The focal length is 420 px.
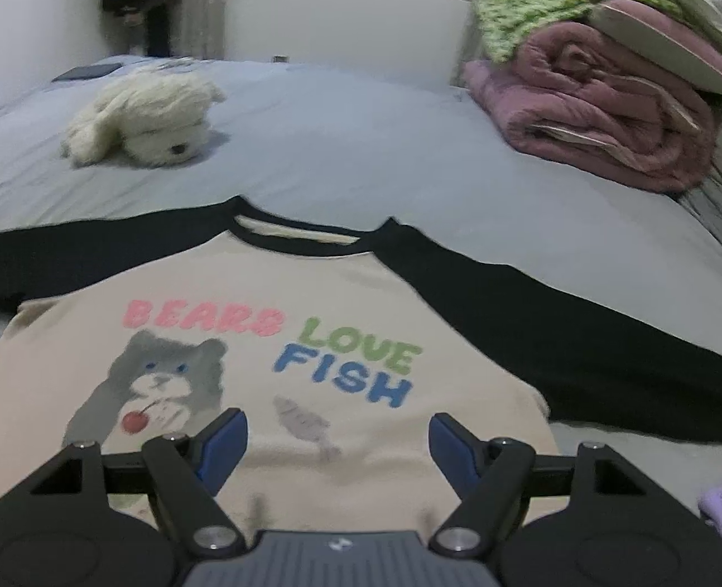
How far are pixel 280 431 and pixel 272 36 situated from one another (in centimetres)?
254.1

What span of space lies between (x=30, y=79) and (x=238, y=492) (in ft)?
7.674

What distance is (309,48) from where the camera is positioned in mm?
2128

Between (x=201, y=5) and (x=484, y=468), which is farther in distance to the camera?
(x=201, y=5)

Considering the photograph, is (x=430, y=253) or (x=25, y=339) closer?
(x=25, y=339)

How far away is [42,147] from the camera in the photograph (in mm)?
525

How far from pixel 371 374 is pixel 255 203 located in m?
0.246

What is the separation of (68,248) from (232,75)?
93.4cm

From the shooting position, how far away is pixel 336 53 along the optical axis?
6.975 ft

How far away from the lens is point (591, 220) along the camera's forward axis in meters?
0.520

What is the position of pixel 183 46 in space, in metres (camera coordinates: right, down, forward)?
(-1.057, -1.542, 2.028)

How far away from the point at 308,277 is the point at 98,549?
0.902 ft

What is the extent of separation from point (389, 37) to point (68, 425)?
2.425 meters

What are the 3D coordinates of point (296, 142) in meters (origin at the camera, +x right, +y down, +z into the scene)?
(-0.094, -0.229, 0.586)

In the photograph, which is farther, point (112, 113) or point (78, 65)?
point (78, 65)

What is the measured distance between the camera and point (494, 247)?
0.407m

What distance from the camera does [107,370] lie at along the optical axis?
0.219m

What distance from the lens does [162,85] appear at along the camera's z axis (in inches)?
17.31

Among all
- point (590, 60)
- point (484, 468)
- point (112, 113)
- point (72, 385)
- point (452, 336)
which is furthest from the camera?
point (590, 60)

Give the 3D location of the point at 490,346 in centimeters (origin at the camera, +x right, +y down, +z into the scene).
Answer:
(9.1, 3.6, 27.9)

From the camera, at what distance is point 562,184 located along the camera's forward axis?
0.621 m

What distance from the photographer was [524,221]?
473 mm

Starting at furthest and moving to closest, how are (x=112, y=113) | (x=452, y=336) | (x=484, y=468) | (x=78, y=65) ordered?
(x=78, y=65)
(x=112, y=113)
(x=452, y=336)
(x=484, y=468)
